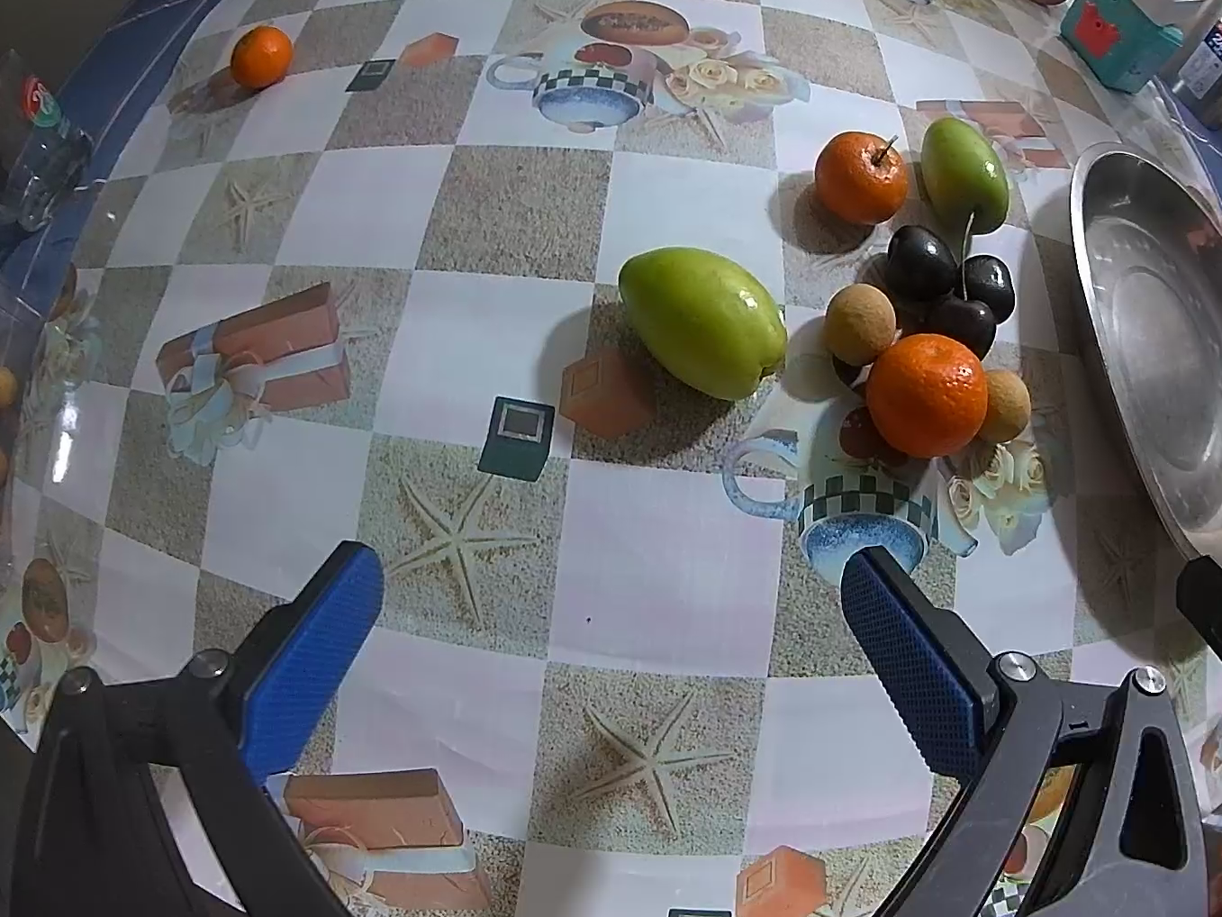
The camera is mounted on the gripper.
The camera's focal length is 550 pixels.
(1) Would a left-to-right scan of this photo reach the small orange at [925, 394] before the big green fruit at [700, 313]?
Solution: No
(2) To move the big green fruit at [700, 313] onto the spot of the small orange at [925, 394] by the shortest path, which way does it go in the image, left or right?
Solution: Right
